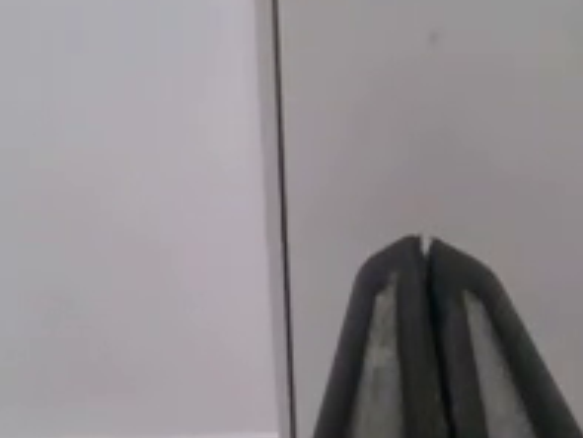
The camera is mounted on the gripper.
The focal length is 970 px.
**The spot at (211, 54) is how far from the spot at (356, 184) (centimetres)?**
33.6 centimetres

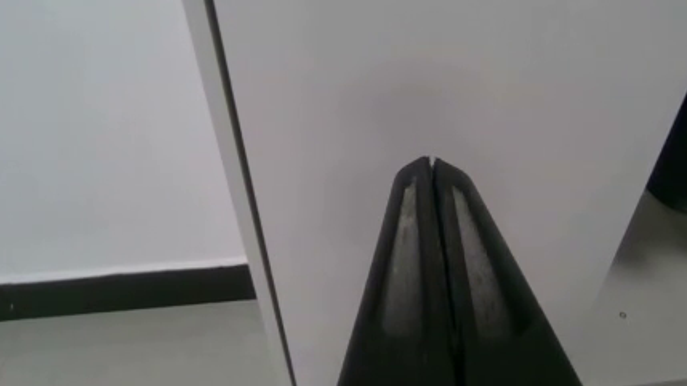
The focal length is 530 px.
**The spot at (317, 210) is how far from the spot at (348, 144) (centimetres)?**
5.1 centimetres

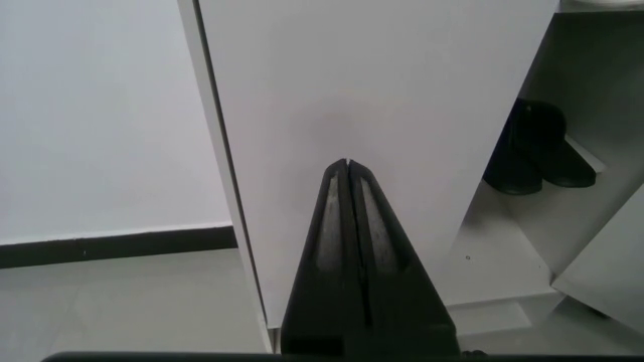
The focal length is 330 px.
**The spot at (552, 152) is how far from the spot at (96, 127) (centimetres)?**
75.1 centimetres

